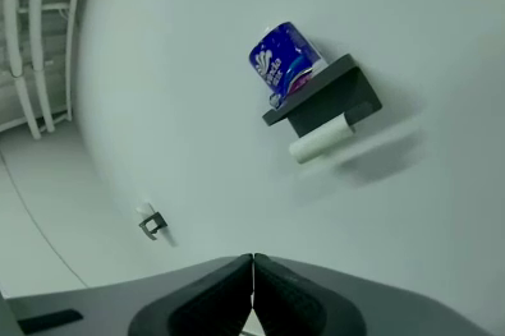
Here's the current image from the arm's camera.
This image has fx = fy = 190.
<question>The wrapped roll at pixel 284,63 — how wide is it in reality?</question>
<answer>~9.1 centimetres</answer>
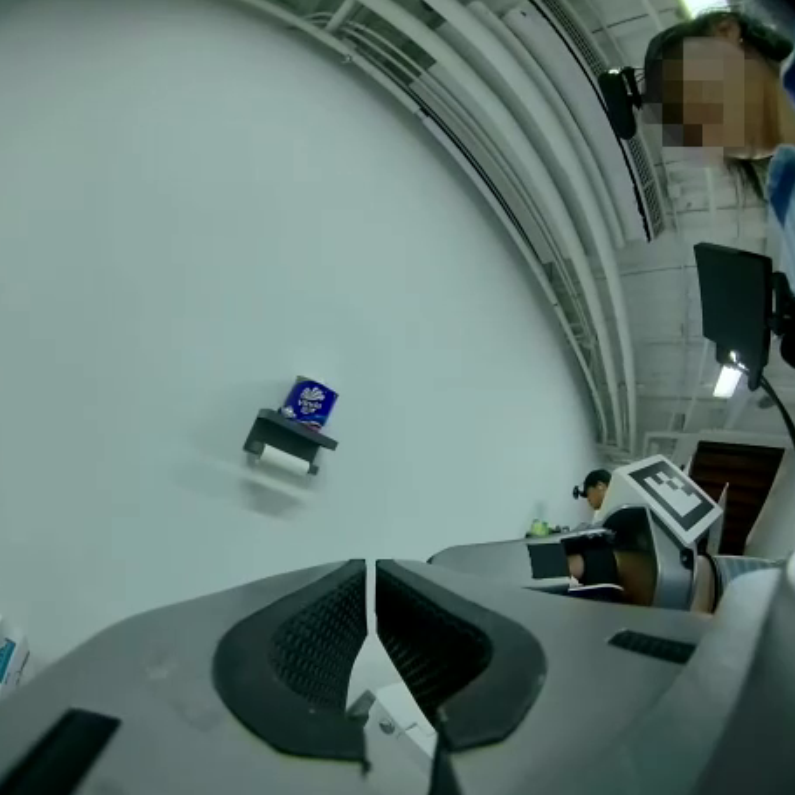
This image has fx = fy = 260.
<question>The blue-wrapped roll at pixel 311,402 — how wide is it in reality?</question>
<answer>~9.6 centimetres</answer>
